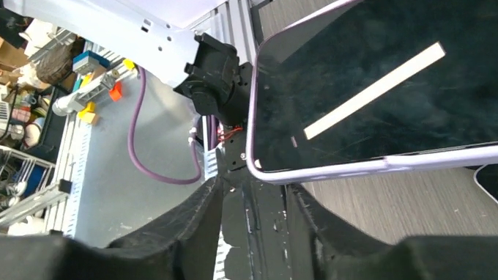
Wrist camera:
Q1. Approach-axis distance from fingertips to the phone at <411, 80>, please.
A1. 0.6 centimeters.

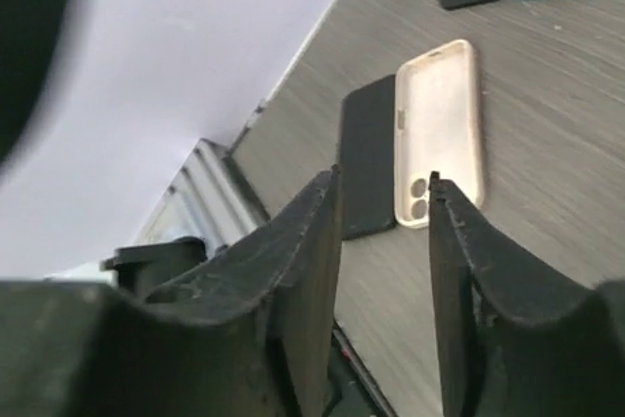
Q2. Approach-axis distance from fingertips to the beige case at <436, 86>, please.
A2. 25.5 centimeters.

